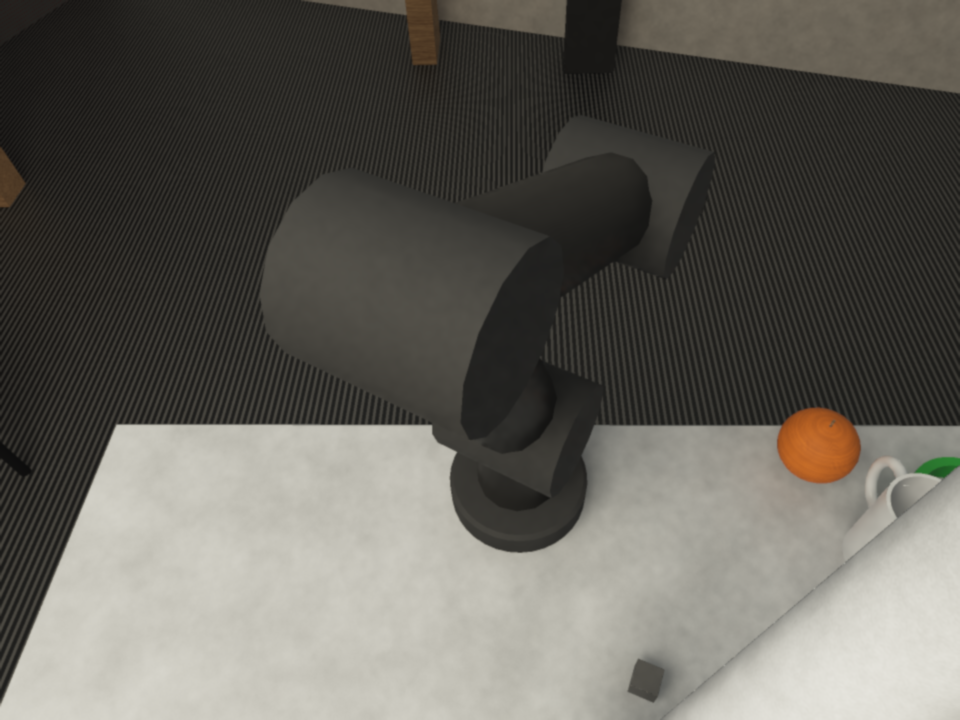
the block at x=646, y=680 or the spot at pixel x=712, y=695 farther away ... block at x=646, y=680
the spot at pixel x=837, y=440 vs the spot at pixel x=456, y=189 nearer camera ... spot at pixel x=837, y=440
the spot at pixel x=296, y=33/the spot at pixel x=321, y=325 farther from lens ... spot at pixel x=296, y=33
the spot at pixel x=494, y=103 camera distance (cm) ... 281
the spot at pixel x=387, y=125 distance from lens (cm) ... 275
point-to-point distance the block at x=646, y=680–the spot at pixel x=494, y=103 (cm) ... 259
